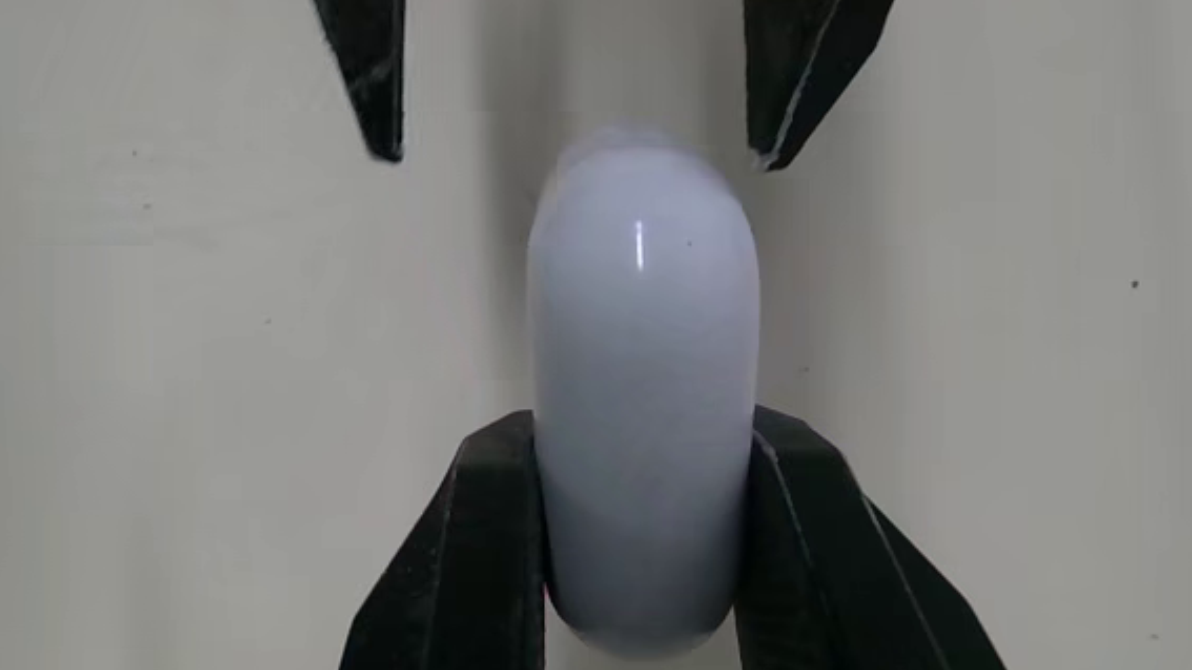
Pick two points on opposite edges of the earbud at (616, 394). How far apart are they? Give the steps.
Real size ≈ 2.0 cm
Endpoints: (537, 394), (753, 394)
Size in the image = 753 − 537 = 216 px
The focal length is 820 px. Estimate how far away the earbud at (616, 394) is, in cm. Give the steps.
Distance = focal length × real size ÷ size in the image = 820 × 2.0 ÷ 216 = 7.6 cm
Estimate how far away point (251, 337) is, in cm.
17.5
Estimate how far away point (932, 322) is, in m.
0.182
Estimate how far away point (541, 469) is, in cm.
7.8
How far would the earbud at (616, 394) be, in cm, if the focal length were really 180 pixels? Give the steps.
Distance = focal length × real size ÷ size in the image = 180 × 2.0 ÷ 216 = 1.7 cm
